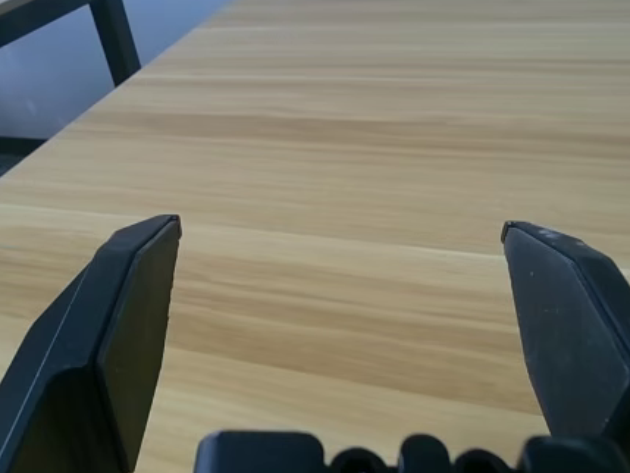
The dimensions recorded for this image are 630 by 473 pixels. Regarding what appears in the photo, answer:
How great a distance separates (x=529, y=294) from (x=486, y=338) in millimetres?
149

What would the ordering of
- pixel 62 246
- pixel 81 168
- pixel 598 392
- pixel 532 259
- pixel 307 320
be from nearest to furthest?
pixel 598 392, pixel 532 259, pixel 307 320, pixel 62 246, pixel 81 168

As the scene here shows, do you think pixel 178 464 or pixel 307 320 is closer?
pixel 178 464

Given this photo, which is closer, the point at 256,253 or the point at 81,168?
the point at 256,253

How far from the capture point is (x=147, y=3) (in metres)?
1.521

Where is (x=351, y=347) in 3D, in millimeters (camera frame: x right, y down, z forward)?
(16, 48, 258)

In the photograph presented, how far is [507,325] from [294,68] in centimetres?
35.6

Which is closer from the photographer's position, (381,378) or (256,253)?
(381,378)

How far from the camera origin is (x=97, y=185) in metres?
0.409

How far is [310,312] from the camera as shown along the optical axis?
0.278m

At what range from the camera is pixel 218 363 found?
260 mm

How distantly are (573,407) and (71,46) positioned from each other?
2007 millimetres

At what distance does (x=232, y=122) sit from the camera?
1.509 feet

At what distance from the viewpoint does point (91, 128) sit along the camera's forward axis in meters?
0.495

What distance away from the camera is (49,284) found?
1.063 feet

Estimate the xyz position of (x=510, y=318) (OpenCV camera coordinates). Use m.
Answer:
(0.085, 0.036, 0.259)

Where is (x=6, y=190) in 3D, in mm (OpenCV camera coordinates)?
(-228, -34, 424)

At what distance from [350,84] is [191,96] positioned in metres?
0.145

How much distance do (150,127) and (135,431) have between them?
418 mm

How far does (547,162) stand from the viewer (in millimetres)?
350

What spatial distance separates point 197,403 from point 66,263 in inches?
5.64

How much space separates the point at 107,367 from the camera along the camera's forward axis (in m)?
0.080

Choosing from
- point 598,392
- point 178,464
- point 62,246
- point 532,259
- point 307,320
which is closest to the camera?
point 598,392
